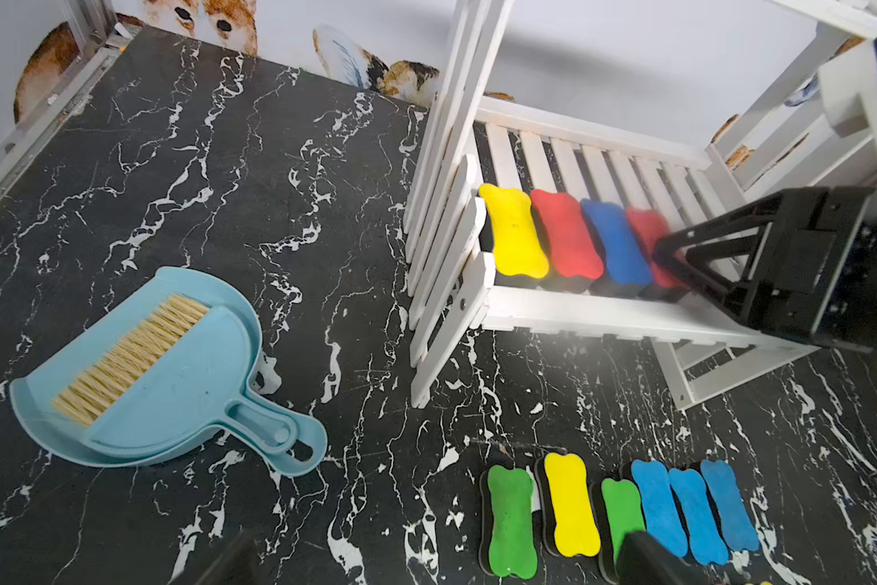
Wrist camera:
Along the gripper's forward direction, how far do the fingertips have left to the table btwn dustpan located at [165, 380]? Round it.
The table btwn dustpan located at [165, 380] lies ahead of the gripper tips, along the gripper axis, by 17 centimeters.

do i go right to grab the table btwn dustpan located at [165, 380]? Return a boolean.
False

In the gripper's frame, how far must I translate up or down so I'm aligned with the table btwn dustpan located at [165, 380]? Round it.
The up/down move of the end effector in its own frame that lines it up with the table btwn dustpan located at [165, 380] is 6 centimeters down.

